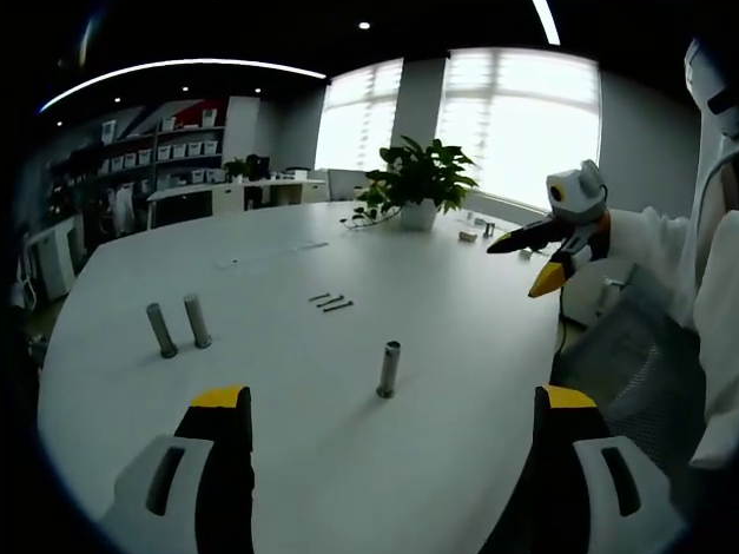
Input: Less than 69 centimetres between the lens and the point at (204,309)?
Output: Yes.
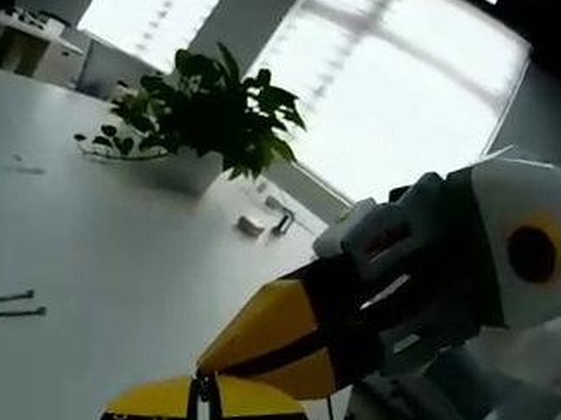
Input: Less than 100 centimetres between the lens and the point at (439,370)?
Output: No.
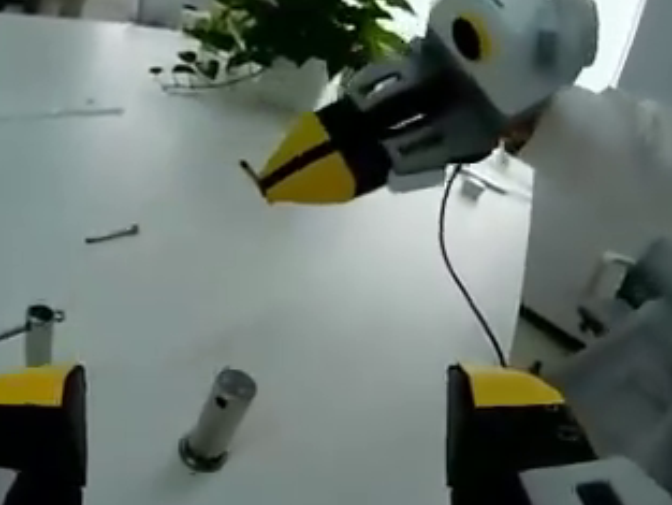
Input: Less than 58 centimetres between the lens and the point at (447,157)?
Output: Yes.
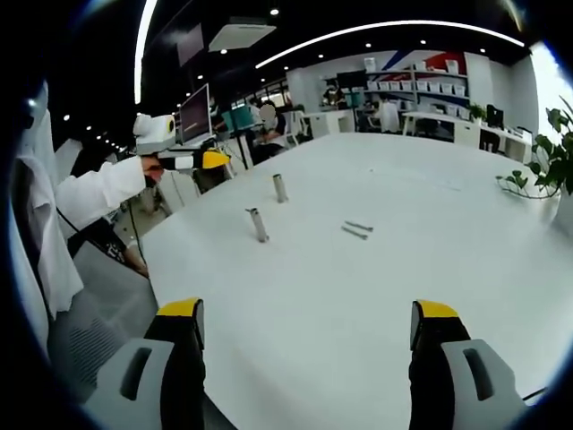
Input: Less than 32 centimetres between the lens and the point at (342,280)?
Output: Yes.
